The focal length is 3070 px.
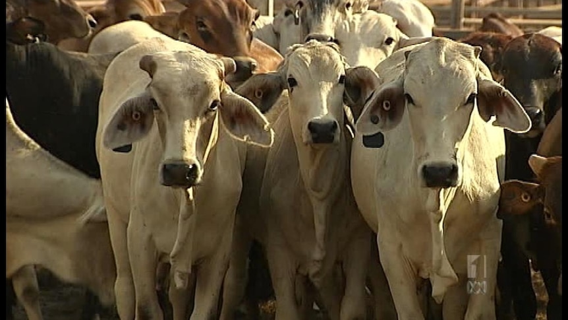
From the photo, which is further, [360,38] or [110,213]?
[360,38]

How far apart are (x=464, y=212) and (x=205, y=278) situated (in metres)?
1.41

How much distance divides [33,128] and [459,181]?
6.27 m

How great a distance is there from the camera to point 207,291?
13727mm

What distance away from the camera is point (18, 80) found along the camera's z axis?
18.2 metres

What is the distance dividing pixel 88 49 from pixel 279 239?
7418 mm

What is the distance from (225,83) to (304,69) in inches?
19.4

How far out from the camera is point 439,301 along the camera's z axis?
1301 centimetres

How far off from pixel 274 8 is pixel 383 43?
13.4 metres

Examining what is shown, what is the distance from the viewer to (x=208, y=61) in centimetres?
1334

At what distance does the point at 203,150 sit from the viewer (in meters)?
13.0

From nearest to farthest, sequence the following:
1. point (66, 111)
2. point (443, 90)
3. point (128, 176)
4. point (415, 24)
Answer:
point (443, 90), point (128, 176), point (66, 111), point (415, 24)

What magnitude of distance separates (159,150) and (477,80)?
1.55 meters

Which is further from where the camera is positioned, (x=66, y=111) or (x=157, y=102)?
(x=66, y=111)

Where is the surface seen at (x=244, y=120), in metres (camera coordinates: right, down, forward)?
(-0.17, -0.17, 13.40)

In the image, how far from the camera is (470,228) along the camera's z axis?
13.1m

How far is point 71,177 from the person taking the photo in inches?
615

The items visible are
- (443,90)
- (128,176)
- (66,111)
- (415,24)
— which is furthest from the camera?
(415,24)

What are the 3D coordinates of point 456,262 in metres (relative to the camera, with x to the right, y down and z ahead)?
(0.74, 0.44, 13.16)

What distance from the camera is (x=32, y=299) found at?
1592cm

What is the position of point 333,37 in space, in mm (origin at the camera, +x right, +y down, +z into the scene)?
(287, -712, 17953)

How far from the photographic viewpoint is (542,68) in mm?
16422

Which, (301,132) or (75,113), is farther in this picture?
(75,113)
